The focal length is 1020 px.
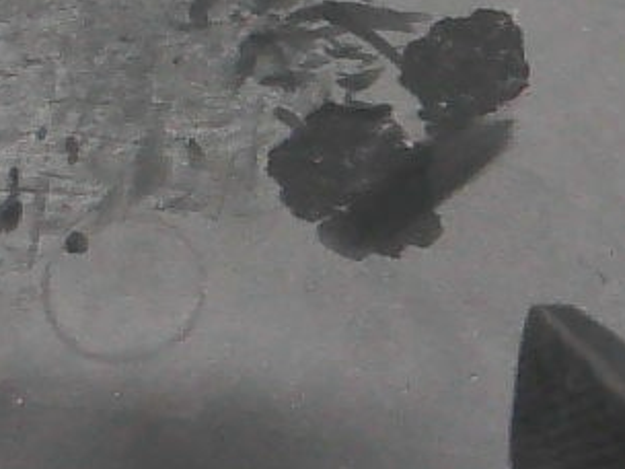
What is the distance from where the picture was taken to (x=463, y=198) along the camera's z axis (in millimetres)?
303

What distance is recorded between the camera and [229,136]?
1.013ft

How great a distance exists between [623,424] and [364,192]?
206mm

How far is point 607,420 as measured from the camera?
0.10 meters

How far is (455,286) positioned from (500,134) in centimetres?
5.6

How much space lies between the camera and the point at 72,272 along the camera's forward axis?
28.1cm

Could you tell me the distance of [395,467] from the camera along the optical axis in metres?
0.26

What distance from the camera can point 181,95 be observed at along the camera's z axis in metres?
0.32

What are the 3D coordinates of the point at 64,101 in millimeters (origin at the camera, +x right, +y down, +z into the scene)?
(-77, -41, 311)

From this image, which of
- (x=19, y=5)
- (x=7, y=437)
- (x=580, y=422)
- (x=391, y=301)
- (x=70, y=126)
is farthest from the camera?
(x=19, y=5)

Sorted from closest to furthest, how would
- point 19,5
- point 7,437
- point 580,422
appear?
point 580,422 → point 7,437 → point 19,5

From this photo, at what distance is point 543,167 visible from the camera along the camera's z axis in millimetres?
311

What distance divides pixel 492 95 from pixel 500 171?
2.9cm

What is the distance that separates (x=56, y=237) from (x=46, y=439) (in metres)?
0.06

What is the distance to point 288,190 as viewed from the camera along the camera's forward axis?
0.30m

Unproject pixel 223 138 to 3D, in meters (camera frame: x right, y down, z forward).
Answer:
(-0.027, -0.029, 0.308)

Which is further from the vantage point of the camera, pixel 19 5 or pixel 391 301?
pixel 19 5

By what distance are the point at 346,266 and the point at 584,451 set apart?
18.4 cm

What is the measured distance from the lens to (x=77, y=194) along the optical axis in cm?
29.4

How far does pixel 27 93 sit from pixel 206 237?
0.254 ft

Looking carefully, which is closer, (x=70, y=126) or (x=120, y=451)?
(x=120, y=451)

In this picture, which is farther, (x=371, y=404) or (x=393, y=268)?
(x=393, y=268)

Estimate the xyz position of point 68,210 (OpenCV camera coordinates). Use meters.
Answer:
(-0.070, -0.007, 0.291)
